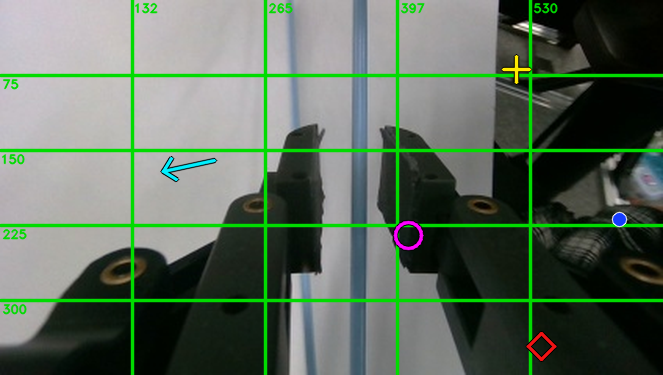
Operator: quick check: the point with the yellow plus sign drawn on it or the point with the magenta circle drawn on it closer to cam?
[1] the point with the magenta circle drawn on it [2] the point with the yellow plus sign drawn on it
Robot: 1
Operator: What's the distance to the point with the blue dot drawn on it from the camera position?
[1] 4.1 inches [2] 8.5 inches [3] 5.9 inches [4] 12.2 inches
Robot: 4
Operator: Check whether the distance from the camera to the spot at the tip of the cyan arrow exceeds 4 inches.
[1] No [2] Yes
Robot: 2
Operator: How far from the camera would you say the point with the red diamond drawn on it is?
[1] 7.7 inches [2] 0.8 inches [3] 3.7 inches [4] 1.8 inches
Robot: 4
